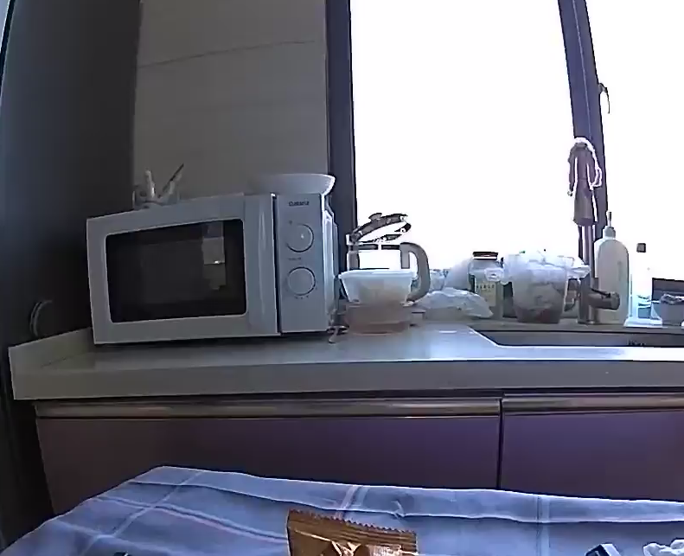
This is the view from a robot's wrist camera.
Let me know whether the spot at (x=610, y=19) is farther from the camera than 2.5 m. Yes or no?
No

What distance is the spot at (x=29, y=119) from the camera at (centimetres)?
82.4 cm

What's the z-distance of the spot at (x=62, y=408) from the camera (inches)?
28.7 in

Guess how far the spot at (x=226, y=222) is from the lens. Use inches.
35.5 in

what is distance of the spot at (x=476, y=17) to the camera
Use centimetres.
137.2 cm

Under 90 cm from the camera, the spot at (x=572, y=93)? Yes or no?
No

